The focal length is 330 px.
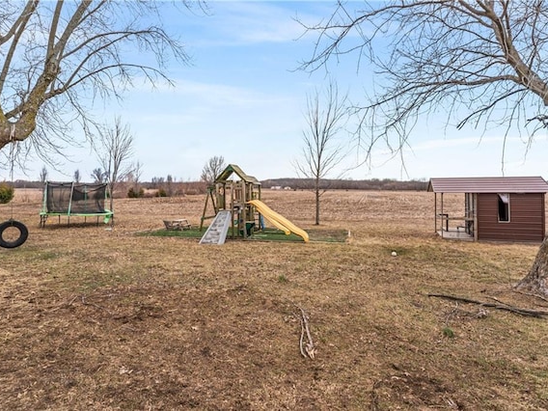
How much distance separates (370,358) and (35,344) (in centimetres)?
305

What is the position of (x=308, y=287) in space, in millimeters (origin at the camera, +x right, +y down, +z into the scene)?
(510, 1226, 4938)

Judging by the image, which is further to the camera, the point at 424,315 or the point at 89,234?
the point at 89,234

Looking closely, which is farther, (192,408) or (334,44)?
(334,44)

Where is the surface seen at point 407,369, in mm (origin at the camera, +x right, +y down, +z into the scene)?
(1089, 1337, 2712)

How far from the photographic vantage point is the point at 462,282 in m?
5.41

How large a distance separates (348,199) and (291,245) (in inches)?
739

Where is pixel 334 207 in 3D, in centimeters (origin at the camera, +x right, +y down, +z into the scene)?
(424, 17, 2331)

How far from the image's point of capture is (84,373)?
2503 millimetres

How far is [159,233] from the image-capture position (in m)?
11.1

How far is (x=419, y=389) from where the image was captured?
2.44m

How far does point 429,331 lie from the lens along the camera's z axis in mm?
3460

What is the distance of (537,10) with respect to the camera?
3.14 metres

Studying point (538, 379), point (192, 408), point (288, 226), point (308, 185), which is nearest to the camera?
point (192, 408)

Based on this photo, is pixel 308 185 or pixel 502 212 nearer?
pixel 502 212

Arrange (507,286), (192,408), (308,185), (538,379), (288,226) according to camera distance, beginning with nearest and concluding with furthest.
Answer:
(192,408)
(538,379)
(507,286)
(288,226)
(308,185)

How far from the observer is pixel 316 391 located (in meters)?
2.38

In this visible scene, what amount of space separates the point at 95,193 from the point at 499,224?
603 inches

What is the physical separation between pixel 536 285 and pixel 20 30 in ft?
41.5

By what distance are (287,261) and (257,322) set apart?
3295 millimetres

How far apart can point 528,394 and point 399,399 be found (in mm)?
947

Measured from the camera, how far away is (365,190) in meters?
36.7

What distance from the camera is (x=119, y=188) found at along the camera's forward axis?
3687cm
